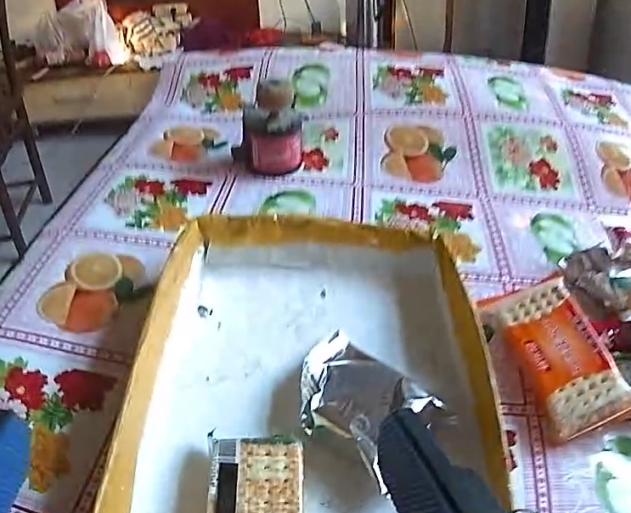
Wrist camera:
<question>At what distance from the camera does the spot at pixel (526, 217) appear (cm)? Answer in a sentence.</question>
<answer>The estimated depth of the spot at pixel (526, 217) from the camera is 45.7 centimetres.</answer>
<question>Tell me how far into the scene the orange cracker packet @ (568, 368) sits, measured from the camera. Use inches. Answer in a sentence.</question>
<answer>Relative to the camera, the orange cracker packet @ (568, 368) sits at a depth of 11.5 inches.</answer>
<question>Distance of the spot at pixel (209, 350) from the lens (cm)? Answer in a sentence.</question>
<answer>The spot at pixel (209, 350) is at a depth of 32.2 centimetres.</answer>
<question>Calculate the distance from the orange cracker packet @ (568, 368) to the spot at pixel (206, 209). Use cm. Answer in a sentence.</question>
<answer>The orange cracker packet @ (568, 368) and the spot at pixel (206, 209) sit about 31.8 centimetres from each other.</answer>
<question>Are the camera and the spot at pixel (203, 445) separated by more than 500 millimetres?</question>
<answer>No.</answer>
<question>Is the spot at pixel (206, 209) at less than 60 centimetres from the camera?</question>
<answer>Yes.</answer>
